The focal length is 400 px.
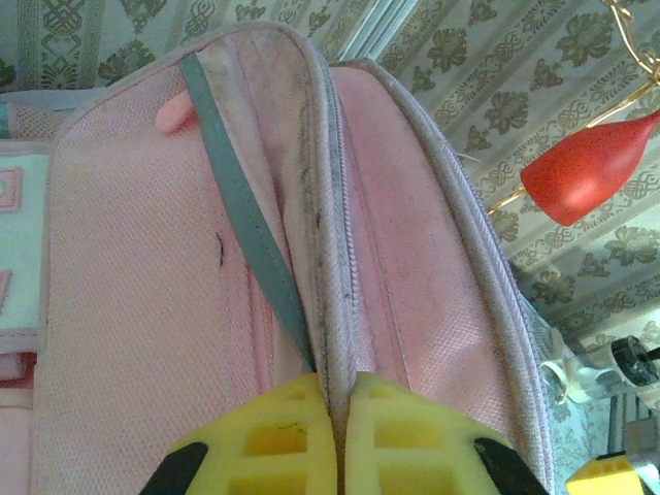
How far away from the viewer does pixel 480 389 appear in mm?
101

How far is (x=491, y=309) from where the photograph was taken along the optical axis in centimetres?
10.6

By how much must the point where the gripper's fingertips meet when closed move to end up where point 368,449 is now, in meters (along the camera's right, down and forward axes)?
(0.004, -0.003, -0.032)

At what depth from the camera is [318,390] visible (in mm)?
81

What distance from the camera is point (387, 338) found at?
4.26 inches

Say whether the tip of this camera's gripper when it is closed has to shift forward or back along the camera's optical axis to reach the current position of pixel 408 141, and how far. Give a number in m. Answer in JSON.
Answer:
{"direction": "forward", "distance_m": 0.034}

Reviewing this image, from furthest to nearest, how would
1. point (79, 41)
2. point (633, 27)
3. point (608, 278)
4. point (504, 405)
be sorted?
point (608, 278) > point (633, 27) > point (79, 41) > point (504, 405)

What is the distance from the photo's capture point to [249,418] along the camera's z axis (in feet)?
0.235

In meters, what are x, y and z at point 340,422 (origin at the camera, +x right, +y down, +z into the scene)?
(0.001, 0.033, 0.076)

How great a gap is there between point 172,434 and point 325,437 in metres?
0.079

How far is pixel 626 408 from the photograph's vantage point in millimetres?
635

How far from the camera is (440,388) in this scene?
10.4 cm

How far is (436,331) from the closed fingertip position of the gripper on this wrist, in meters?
0.032

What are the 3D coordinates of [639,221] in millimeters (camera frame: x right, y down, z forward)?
(449, -39, 582)

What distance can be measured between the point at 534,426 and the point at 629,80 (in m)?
0.621

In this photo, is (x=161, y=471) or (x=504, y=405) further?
(x=504, y=405)

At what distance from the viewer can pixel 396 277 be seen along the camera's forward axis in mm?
116

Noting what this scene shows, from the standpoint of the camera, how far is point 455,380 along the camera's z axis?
0.341 feet

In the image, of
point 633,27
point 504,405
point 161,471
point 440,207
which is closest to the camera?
point 161,471

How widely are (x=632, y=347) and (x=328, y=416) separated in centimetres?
61.5

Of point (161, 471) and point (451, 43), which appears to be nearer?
point (161, 471)

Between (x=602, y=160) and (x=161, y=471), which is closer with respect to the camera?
(x=161, y=471)

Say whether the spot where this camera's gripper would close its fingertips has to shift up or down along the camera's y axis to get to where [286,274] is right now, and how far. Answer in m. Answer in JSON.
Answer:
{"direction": "up", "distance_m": 0.027}

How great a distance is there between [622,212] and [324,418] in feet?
2.235

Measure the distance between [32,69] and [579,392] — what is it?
0.741 m

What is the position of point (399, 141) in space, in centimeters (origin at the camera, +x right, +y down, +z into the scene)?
(2.1, -3.4, 12.8)

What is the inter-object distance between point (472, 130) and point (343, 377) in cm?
68.0
